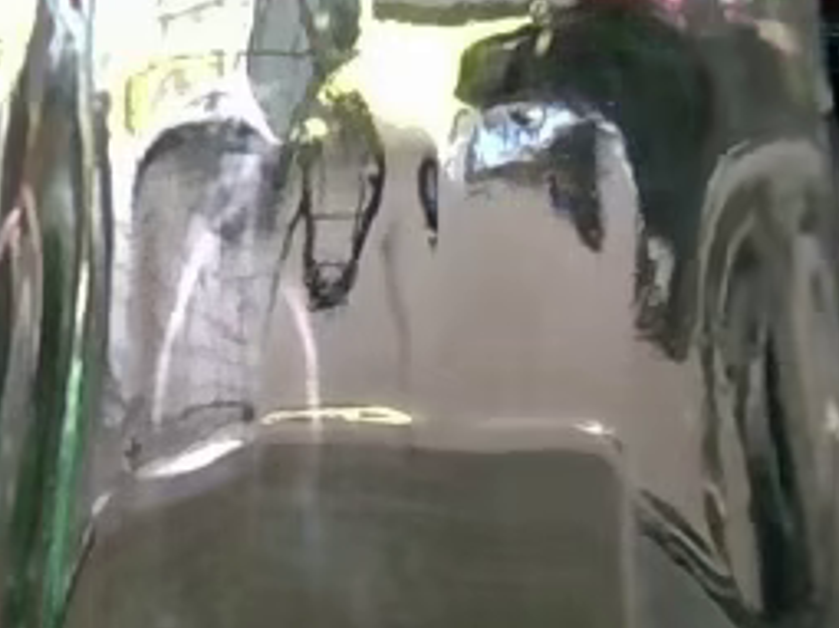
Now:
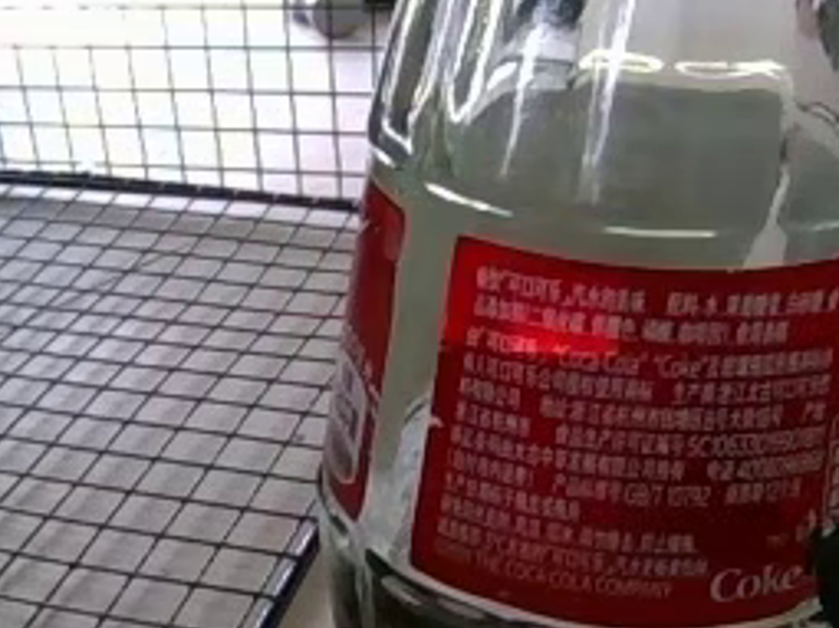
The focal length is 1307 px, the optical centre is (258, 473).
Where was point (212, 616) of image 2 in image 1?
out of view
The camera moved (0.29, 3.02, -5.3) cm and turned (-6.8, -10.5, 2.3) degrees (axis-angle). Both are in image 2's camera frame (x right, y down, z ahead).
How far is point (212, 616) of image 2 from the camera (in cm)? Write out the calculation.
In image 1: out of view, so can't triangulate
Depth ≈ 23.2 cm
